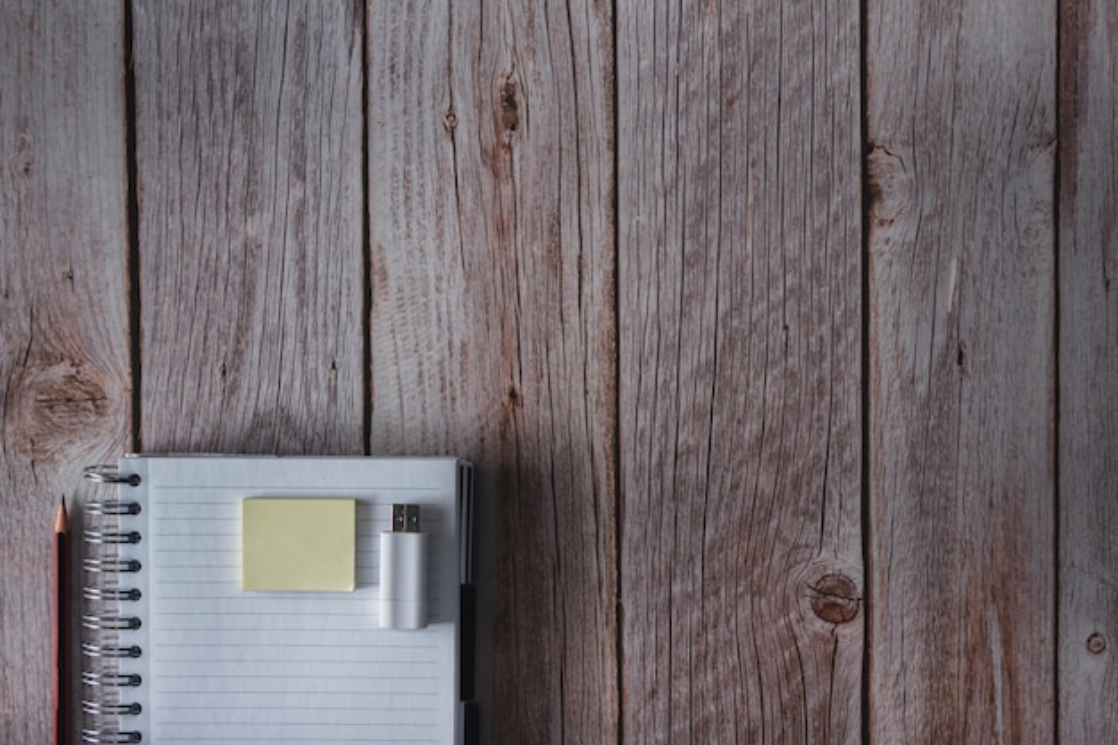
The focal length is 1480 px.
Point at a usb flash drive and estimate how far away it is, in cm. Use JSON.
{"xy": [404, 570], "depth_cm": 63.2}
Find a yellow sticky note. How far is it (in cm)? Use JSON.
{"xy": [299, 544], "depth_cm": 63.9}
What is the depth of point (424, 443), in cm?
66.3
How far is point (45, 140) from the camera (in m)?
0.665
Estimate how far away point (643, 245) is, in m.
0.661
